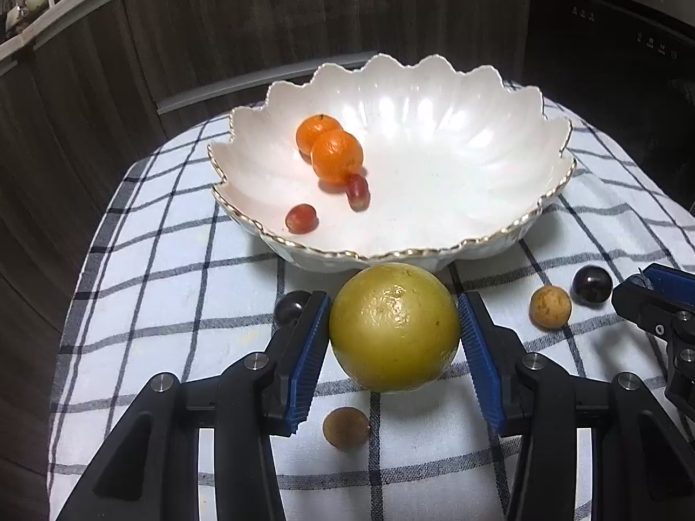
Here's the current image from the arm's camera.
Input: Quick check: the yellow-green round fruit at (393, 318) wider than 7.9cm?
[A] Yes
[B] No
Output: [B]
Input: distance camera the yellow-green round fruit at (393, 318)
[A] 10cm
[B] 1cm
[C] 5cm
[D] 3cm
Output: [A]
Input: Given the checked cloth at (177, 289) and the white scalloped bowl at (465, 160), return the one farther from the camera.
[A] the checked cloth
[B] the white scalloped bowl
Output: [B]
